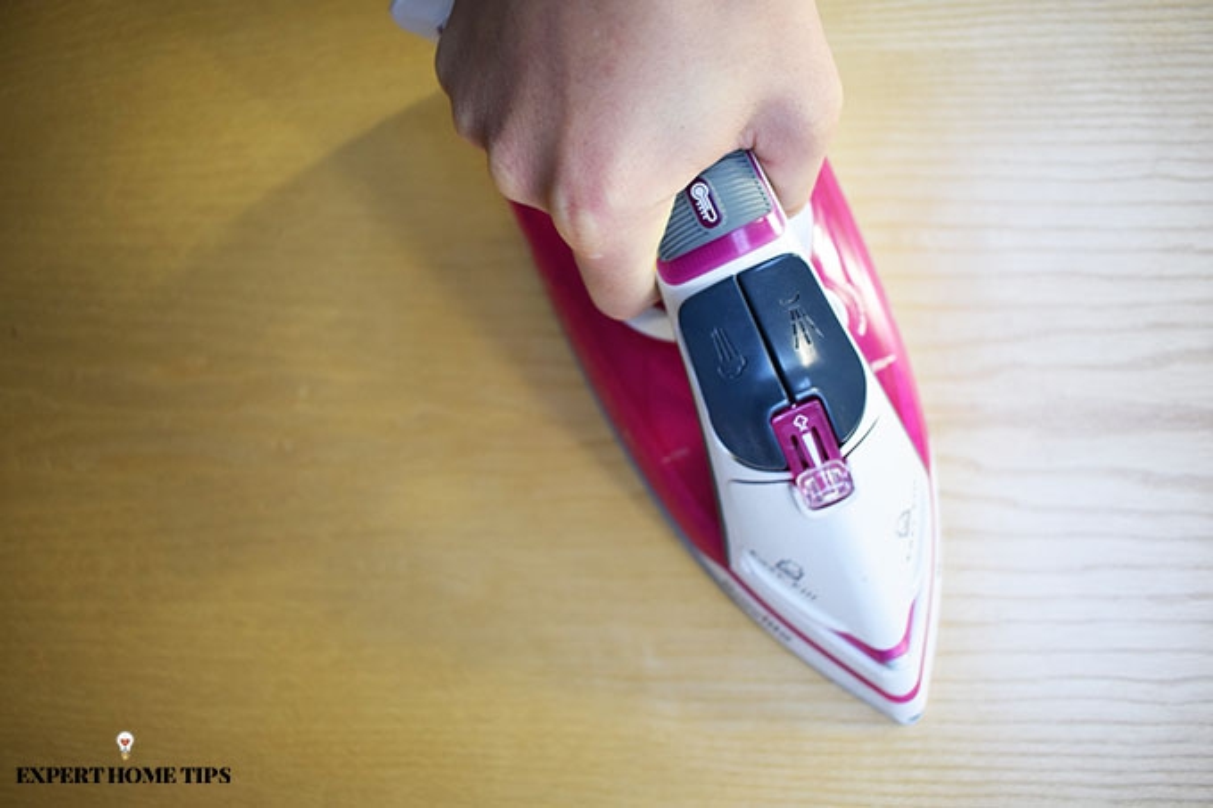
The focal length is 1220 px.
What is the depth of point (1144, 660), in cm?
41.6
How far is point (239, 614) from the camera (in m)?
0.456
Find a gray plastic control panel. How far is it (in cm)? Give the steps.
Location: (769, 357)
Edges: (741, 273), (785, 466)
Apparent size = sqrt((785 - 741)^2 + (466 - 273)^2) = 198 px
Real size ≈ 5.8 cm
Depth = focal length * real size / apparent size = 1220 * 5.8 / 198 = 35.7 cm
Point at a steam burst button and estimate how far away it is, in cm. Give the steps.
Location: (734, 373)
Edges: (707, 289), (764, 469)
Apparent size = sqrt((764 - 707)^2 + (469 - 289)^2) = 189 px
Real size ≈ 5.5 cm
Depth = focal length * real size / apparent size = 1220 * 5.5 / 189 = 35.5 cm
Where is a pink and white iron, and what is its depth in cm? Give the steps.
Location: (778, 425)
Edges: (676, 200), (912, 719)
Apparent size = sqrt((912 - 676)^2 + (719 - 200)^2) = 570 px
Real size ≈ 17.3 cm
Depth = focal length * real size / apparent size = 1220 * 17.3 / 570 = 37.0 cm
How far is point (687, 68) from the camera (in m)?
0.293
